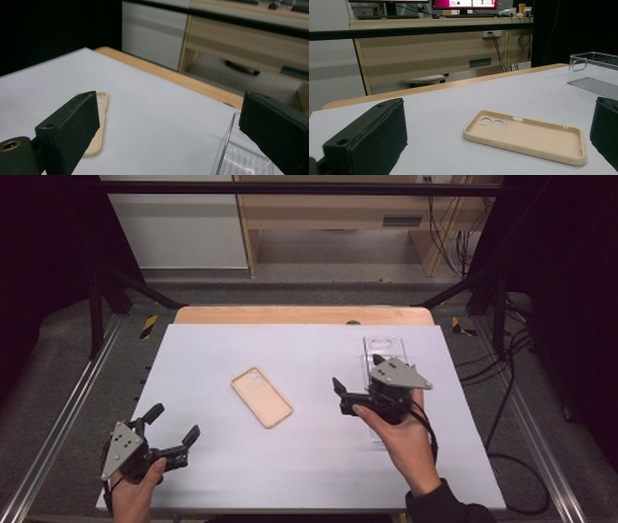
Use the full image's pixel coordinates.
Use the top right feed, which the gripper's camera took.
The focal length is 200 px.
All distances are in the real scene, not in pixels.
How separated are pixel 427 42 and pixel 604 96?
4.118 feet

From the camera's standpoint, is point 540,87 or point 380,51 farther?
point 380,51

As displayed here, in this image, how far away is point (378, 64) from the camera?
4.594ft

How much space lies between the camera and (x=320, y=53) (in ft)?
4.016

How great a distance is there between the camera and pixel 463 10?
1.918 m

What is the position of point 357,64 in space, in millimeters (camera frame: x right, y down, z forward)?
(-680, -151, 1319)

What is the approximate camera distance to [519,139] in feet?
0.932

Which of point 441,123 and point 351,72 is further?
point 351,72

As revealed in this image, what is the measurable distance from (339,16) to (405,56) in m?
0.435

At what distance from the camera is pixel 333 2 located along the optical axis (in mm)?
1159

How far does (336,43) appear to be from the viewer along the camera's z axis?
4.073ft

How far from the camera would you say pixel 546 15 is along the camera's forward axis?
1429 millimetres

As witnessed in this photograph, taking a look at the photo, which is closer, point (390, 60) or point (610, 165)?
point (610, 165)

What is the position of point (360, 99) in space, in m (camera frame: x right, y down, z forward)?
(-0.247, 0.029, 0.489)

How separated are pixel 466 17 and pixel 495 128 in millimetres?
1602

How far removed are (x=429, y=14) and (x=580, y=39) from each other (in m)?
1.282

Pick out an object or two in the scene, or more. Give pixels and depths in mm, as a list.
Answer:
- beige phone case [526, 139]: 283 mm

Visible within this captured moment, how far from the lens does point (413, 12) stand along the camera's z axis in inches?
71.36
